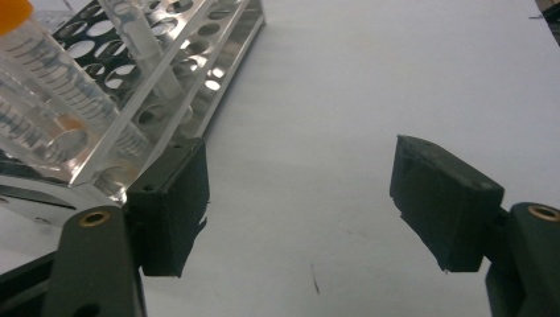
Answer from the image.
| the point at column 74, row 205 depth | 134 millimetres |
| shallower of the point at column 318, row 279 and the point at column 456, row 153 | the point at column 318, row 279 |
| the point at column 161, row 248 depth (from camera) | 73 millimetres |
| the point at column 361, row 205 vs the point at column 175, row 254 closest | the point at column 175, row 254 |
| the point at column 366, row 130 distance to camera | 197 millimetres |
| the point at column 366, row 130 → the point at column 74, row 205 length | 174 millimetres |
